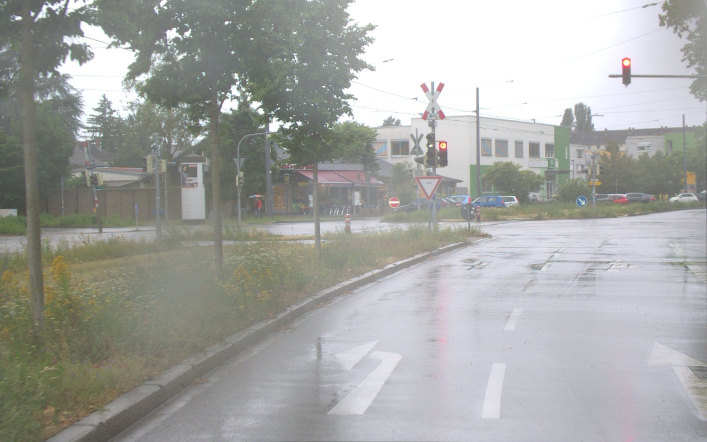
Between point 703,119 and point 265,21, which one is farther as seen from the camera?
point 703,119

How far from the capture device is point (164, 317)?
1105 centimetres

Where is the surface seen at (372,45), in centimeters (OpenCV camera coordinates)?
(40, -322, 2393)

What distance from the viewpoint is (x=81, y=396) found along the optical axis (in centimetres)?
840

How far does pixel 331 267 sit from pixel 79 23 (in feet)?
34.5

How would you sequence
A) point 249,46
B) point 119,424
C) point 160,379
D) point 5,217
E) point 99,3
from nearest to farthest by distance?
1. point 119,424
2. point 160,379
3. point 99,3
4. point 249,46
5. point 5,217

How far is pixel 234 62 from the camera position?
56.5ft

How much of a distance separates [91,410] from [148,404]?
0.54m

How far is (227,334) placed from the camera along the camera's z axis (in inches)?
483

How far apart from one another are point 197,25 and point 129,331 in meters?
7.37

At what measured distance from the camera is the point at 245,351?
475 inches

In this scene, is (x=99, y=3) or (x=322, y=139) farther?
(x=322, y=139)

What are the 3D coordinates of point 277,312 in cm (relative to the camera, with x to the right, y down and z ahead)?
(-85, 110, 1455)

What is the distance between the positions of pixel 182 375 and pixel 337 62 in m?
14.3

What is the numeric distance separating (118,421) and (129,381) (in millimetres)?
902

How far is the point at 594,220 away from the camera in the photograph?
2665 inches

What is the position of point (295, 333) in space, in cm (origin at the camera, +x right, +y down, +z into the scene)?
(-62, 129, 1400)

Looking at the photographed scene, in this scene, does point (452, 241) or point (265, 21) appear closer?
point (265, 21)

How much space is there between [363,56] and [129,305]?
12137 millimetres

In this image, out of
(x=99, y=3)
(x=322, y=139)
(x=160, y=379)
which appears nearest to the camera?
(x=160, y=379)

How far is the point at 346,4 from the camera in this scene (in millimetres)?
23481

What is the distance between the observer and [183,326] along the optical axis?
11.5 m

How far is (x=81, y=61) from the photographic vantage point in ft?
34.3
